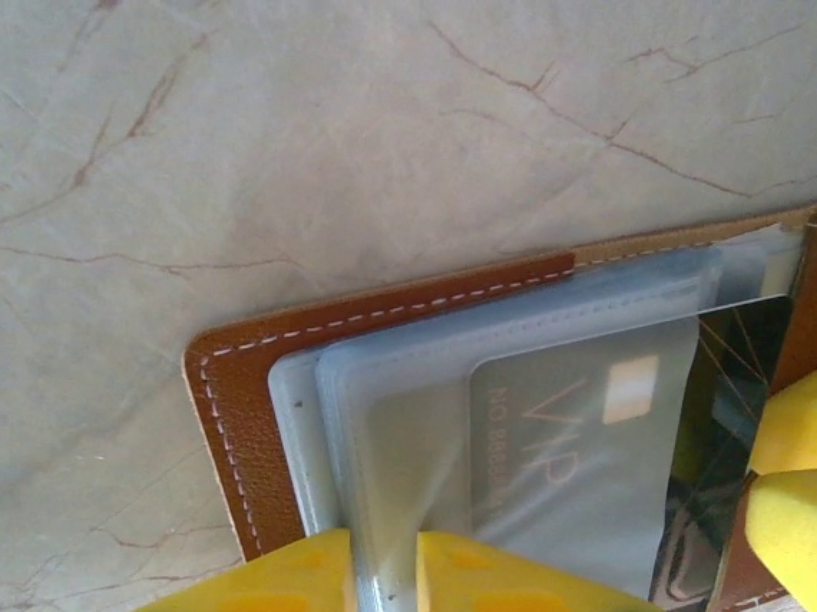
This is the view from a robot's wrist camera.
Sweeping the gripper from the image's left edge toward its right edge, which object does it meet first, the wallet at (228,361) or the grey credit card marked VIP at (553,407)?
the wallet

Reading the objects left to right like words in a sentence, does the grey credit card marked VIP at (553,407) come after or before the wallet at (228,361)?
after

